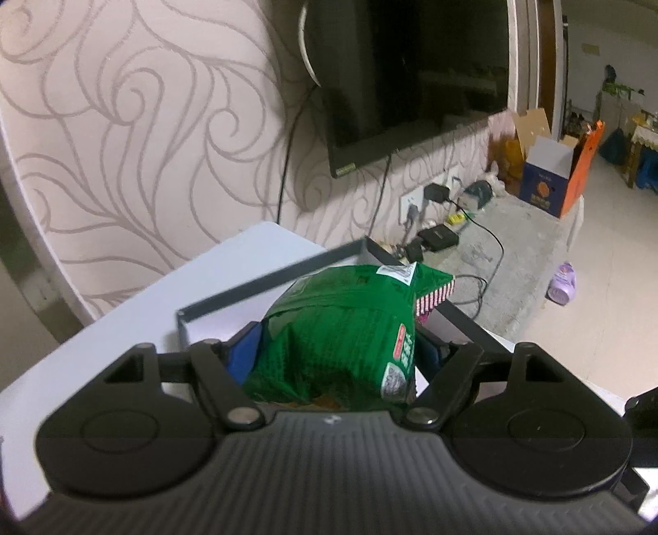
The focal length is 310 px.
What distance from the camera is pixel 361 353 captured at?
0.099 m

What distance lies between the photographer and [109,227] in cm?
33.9

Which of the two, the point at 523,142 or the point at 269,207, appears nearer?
the point at 269,207

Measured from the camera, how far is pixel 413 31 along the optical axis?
46.0 cm

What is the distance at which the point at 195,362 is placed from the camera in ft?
0.267

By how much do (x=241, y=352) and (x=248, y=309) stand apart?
120mm

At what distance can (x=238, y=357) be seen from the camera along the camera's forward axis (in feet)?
0.350

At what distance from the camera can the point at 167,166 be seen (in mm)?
370

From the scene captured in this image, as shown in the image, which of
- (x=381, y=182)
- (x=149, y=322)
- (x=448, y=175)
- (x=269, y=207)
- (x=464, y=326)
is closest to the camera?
(x=464, y=326)

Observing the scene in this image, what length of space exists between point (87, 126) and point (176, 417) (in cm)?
39.7

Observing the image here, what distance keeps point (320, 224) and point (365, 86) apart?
11.40 inches

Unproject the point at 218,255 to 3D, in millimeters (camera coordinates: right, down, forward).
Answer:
(-131, 1, 332)

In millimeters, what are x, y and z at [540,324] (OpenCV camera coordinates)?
(958, 323, 1150)

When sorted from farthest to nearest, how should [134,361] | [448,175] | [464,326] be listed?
[448,175] → [464,326] → [134,361]

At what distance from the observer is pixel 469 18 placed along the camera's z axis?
0.562 m

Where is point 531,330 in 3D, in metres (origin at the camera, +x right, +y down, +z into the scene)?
(0.890, 0.339, 1.129)

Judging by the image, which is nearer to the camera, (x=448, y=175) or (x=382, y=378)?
(x=382, y=378)

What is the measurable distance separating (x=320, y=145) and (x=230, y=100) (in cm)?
19.6

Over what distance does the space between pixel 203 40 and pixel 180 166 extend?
188 mm

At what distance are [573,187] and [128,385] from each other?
1.341m

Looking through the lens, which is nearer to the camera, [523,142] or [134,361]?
[134,361]

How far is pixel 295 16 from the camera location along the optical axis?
0.387 m

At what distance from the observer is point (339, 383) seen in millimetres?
100
